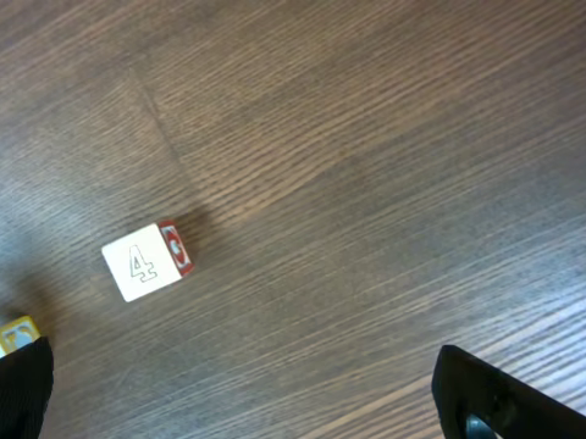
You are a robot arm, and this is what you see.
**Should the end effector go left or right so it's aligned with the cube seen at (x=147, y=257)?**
left

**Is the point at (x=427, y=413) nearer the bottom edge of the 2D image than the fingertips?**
yes

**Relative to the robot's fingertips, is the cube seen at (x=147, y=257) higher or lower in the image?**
higher

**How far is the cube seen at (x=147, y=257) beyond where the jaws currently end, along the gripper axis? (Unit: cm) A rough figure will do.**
approximately 9 cm

